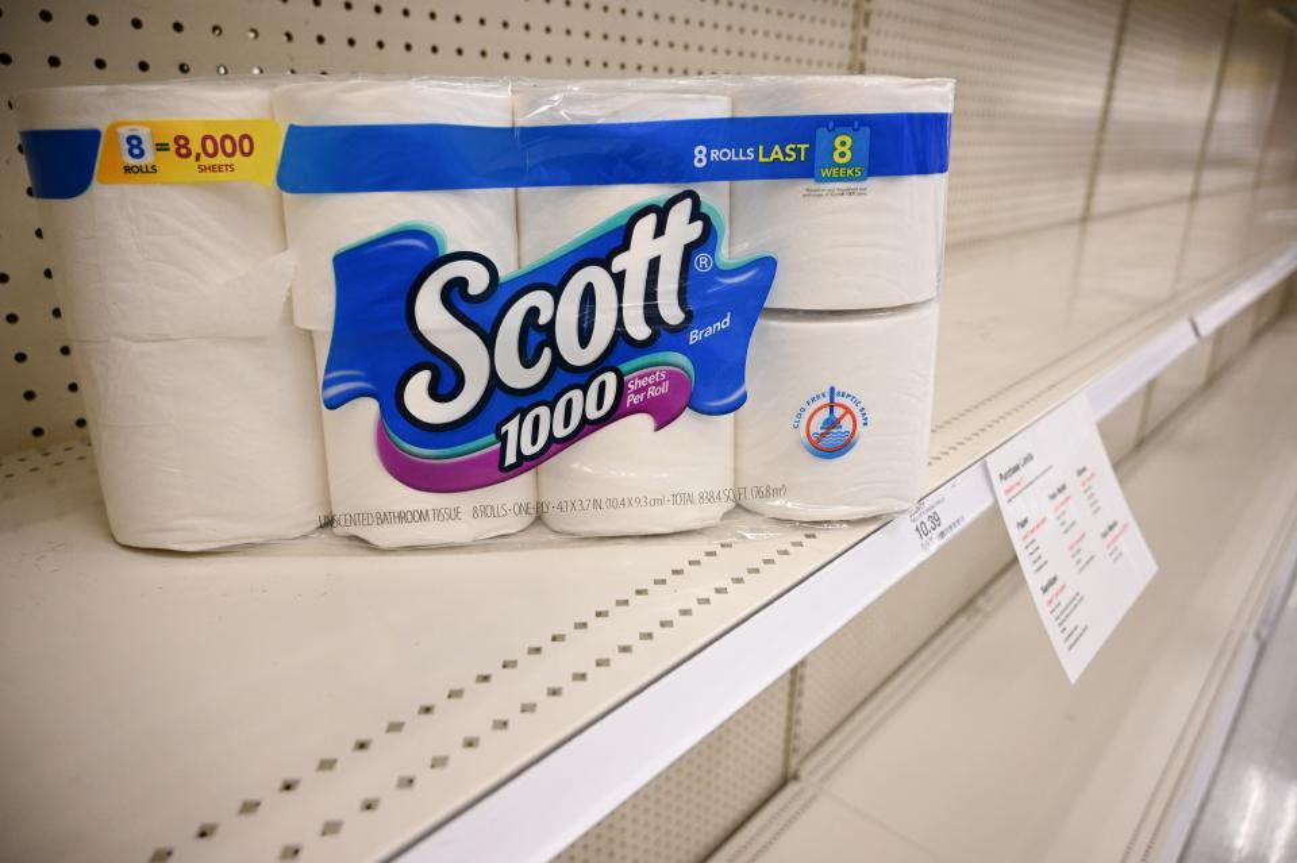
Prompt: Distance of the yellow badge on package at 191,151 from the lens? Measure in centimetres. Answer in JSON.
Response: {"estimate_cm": 40.7}

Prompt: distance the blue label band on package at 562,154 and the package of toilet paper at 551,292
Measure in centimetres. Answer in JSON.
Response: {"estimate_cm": 6.4}

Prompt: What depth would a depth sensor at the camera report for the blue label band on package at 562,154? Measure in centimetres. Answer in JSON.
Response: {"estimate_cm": 42.5}

